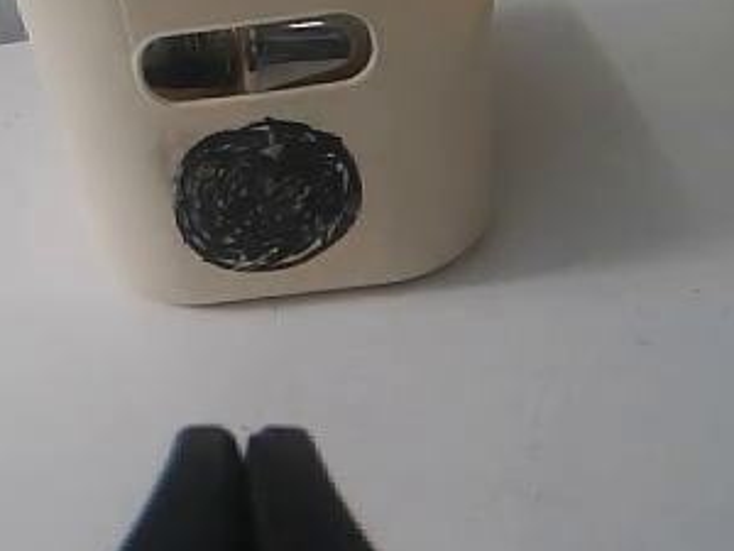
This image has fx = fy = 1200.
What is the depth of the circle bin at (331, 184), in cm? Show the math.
Physical span ~ 15.4 cm
Edges: (41, 73), (489, 6)
Span in the image = sqrt((489 - 41)**2 + (73 - 6)**2) = 453 px
Depth = focal length * physical span / span in the image = 1200 * 15.4 / 453 = 40.8 cm
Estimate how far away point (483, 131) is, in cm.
43.8
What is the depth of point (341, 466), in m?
0.376
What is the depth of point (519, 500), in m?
0.351
